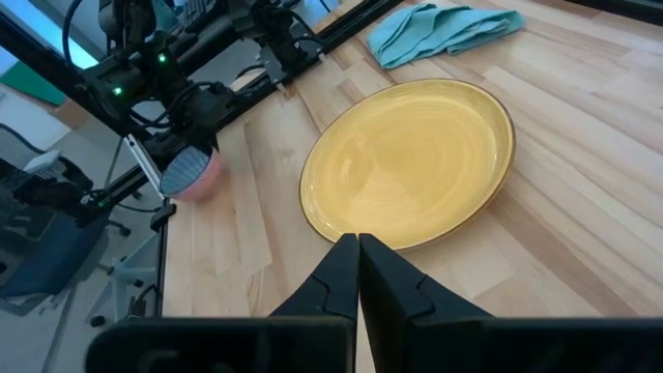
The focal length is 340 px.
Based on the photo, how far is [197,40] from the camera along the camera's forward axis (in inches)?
40.39

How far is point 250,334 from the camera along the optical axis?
3.5 centimetres

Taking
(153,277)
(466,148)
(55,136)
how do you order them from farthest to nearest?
(55,136) > (153,277) > (466,148)

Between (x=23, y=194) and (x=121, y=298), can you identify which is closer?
(x=23, y=194)

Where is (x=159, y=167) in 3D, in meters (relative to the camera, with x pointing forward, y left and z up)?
(0.723, 0.368, 0.047)

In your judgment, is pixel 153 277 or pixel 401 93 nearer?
pixel 401 93

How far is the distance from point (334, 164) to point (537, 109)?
0.843 feet

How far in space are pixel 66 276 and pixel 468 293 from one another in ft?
5.831

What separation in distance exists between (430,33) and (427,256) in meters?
0.395

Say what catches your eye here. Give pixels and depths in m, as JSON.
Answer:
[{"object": "plate", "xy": [408, 161], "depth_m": 0.420}, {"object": "bowl", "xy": [192, 170], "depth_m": 0.592}]

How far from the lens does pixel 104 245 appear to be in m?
1.730

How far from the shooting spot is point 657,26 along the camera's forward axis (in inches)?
14.80

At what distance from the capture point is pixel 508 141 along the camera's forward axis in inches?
13.83

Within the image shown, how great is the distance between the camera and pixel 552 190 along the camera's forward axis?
1.059ft

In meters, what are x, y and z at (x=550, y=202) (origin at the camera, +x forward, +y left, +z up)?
(0.317, -0.211, -0.013)

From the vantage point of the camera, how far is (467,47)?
50.2 cm

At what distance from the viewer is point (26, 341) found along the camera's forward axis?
222.5 cm

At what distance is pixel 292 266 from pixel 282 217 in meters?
0.087
